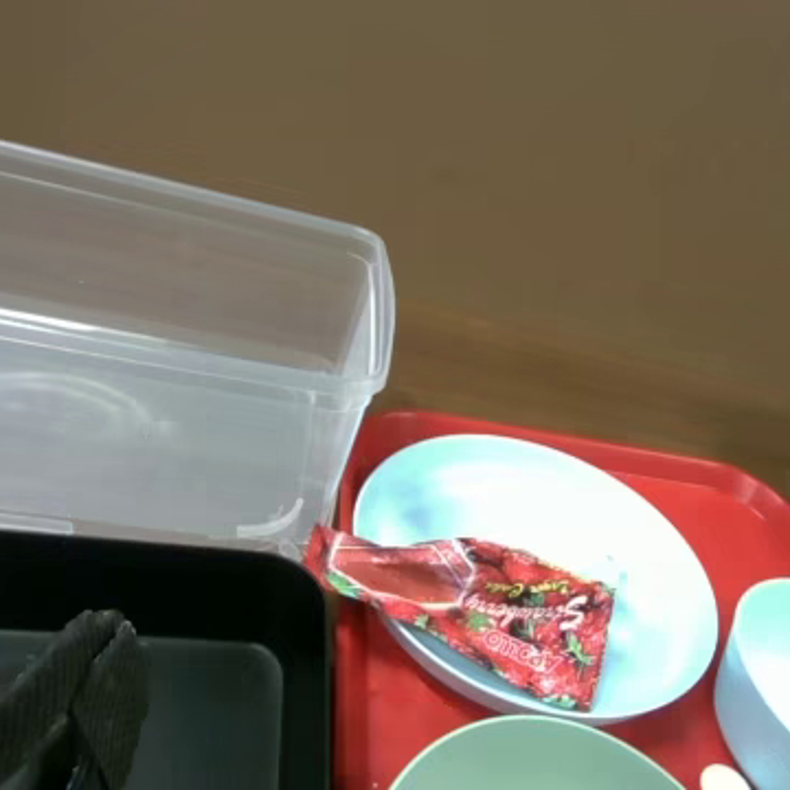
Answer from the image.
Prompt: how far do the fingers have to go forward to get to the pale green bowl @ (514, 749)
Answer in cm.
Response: 9.2

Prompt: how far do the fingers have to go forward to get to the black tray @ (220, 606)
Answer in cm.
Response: 14.1

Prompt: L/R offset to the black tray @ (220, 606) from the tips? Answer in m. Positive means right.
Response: -0.103

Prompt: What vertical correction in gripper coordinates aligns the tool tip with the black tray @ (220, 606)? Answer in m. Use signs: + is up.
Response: -0.122

